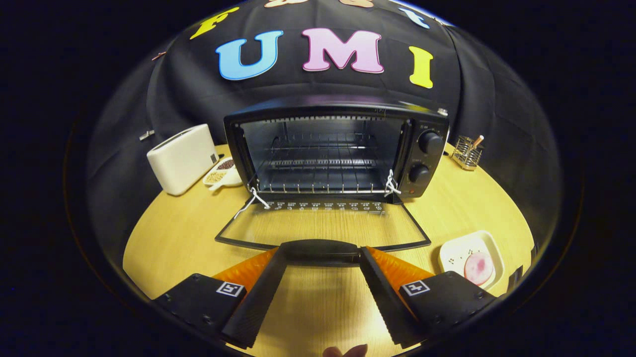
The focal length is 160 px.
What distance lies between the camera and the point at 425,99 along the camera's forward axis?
60.3 centimetres

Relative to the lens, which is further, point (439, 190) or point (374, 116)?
point (439, 190)

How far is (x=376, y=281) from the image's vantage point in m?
0.09

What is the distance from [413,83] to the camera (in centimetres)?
54.9

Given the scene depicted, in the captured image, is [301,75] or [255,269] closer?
[255,269]

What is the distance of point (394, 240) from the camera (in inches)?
9.05

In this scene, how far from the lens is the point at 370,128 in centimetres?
39.9

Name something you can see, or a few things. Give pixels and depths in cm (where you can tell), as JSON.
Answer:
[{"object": "cream-coloured toaster", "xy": [183, 158]}, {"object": "white square plate", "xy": [459, 250]}, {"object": "toaster oven door", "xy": [323, 225], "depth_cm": 26.2}, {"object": "metal wire holder", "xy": [466, 152]}, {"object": "wire rack", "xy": [318, 163]}, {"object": "pale wooden worktop", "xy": [169, 238]}]

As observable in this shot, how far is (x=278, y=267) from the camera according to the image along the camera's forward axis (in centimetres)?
11.7

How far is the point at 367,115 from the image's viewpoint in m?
0.19

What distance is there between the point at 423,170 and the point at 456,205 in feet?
0.53

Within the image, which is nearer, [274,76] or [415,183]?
[415,183]

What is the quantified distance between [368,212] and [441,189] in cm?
21.5

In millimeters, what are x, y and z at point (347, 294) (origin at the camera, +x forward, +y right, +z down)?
(164, 32, 163)

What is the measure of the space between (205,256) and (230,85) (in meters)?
0.76

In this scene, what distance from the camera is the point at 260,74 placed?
499 millimetres

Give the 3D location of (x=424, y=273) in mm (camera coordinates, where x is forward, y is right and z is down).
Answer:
(79, 69, 70)

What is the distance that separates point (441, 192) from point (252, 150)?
1.354 ft
